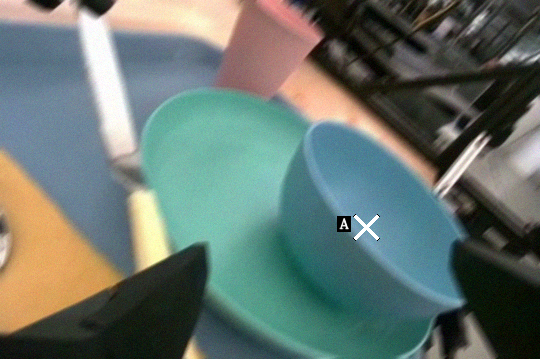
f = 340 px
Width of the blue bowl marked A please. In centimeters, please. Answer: 12.2cm
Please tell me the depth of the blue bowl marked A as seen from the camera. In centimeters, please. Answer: 29.4cm
